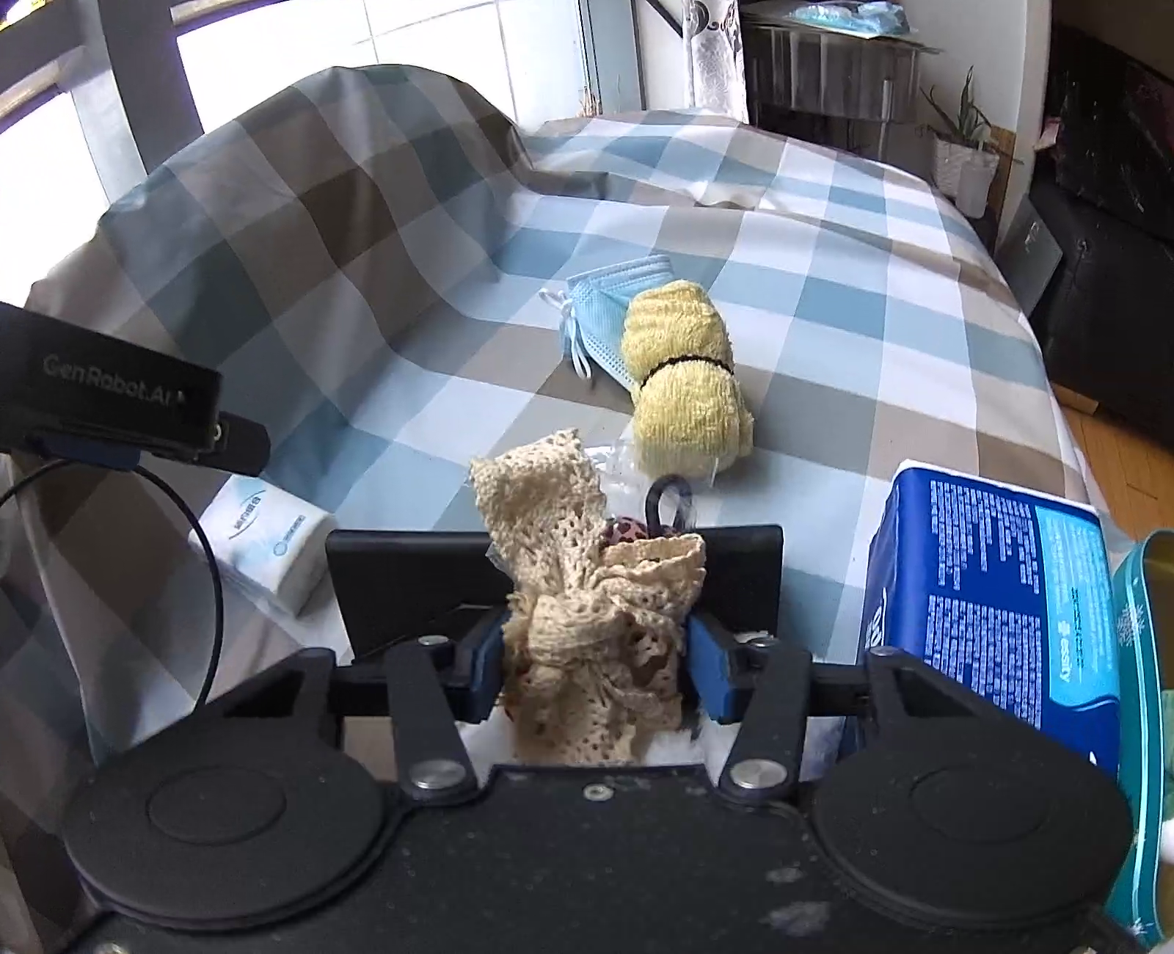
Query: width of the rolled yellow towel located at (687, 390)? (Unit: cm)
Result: I'd put it at 4.4 cm.
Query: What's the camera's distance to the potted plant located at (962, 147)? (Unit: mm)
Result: Estimated at 695 mm.
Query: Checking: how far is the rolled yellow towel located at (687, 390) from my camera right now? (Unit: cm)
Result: Close to 22.7 cm.
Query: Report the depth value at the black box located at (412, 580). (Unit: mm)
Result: Somewhere near 181 mm.
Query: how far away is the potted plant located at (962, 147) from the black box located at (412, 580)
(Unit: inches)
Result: Around 43.1 in, point to point.
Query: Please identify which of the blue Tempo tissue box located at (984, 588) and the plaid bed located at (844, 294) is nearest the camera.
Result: Pretty sure it's the blue Tempo tissue box.
